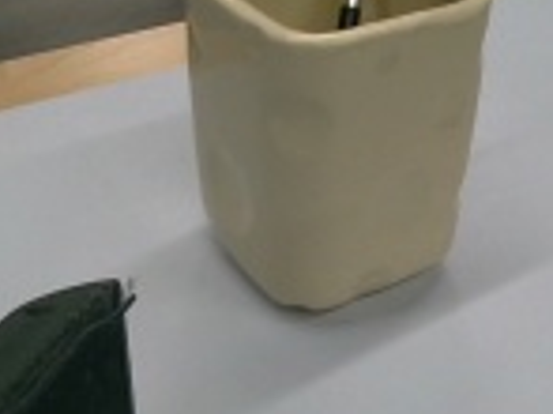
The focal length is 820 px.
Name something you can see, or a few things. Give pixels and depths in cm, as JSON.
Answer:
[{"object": "cup", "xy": [336, 144], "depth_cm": 24.7}]

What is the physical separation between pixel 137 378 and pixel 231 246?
0.204 ft

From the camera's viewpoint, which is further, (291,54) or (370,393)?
(370,393)

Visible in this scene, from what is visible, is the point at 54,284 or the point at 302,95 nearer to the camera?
the point at 302,95

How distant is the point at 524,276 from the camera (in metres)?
0.311

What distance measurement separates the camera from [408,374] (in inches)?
10.66

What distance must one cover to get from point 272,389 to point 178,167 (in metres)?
0.139

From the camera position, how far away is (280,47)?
0.231m

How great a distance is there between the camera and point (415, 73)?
0.247 m

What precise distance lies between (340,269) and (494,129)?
163 mm

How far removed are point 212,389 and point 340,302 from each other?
0.055m

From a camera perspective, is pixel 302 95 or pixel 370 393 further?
pixel 370 393

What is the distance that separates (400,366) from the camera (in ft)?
0.896

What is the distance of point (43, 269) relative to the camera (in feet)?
1.050

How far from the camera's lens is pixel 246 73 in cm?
25.0

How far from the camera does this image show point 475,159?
380 millimetres

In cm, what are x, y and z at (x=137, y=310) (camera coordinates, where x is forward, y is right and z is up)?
(30.0, -4.9, -3.8)

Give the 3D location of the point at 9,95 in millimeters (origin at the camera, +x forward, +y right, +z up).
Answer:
(471, -144, 59)
